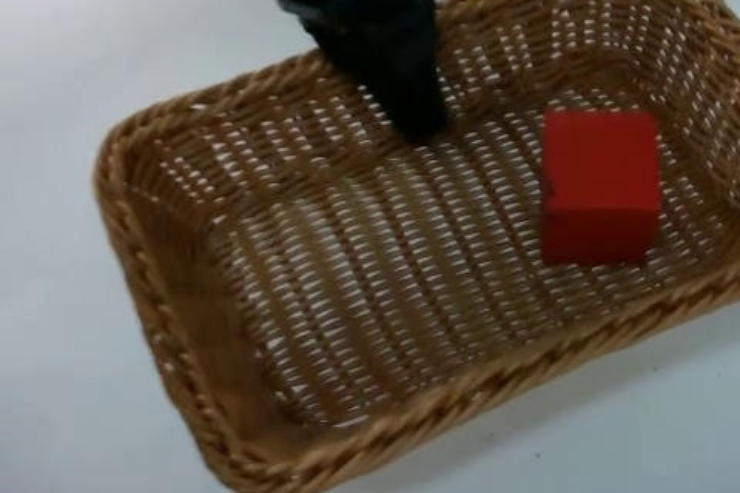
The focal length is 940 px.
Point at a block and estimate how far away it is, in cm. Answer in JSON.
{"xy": [602, 205], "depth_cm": 49.2}
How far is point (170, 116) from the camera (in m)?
0.490
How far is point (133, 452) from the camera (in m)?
0.487
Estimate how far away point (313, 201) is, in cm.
55.9
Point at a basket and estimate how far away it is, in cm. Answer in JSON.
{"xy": [344, 290], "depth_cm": 52.8}
